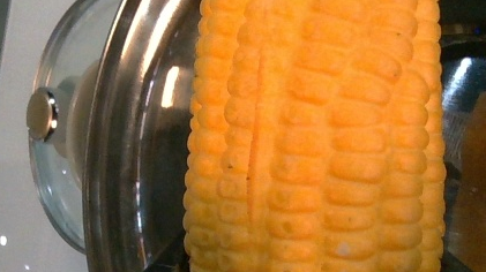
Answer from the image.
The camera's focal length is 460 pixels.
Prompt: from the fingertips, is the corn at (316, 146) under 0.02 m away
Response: No.

